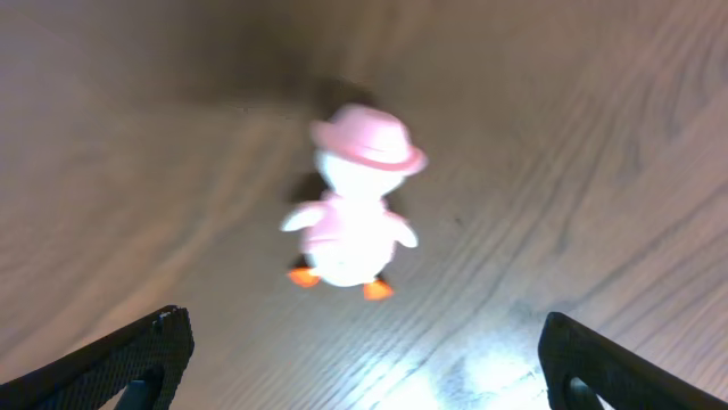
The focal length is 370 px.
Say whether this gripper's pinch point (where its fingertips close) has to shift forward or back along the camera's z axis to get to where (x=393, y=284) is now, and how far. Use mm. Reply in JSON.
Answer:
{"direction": "forward", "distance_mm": 160}

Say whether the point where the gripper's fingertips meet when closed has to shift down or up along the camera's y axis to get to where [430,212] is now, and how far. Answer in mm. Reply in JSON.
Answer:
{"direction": "up", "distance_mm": 29}

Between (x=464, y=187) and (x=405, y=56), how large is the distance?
97mm

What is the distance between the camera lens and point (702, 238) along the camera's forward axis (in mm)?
255

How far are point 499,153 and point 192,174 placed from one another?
0.210 m

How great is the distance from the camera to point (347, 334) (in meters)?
0.257

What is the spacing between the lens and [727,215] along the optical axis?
0.254 metres

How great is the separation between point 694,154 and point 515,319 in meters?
0.167

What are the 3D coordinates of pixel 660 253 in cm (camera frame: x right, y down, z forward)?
(20.9, 3.5, 25.5)

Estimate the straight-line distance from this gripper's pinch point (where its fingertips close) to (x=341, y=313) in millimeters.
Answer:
167

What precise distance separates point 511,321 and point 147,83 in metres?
0.299

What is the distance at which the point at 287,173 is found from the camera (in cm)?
25.2

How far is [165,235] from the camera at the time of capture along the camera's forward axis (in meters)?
0.253

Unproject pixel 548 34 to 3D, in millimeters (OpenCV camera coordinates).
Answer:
(128, -114, 248)

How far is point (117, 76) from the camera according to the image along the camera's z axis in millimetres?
249

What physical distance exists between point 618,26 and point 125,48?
0.335 m

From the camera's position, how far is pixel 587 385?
0.249 feet

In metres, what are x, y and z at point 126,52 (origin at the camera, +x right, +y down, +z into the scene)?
(-0.159, -0.102, 0.248)

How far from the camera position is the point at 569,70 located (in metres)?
0.249

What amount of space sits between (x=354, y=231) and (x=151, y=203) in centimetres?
14.8

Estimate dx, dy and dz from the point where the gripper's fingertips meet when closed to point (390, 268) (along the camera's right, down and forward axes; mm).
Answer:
(21, 10, 160)

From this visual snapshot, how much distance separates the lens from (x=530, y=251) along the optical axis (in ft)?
0.835
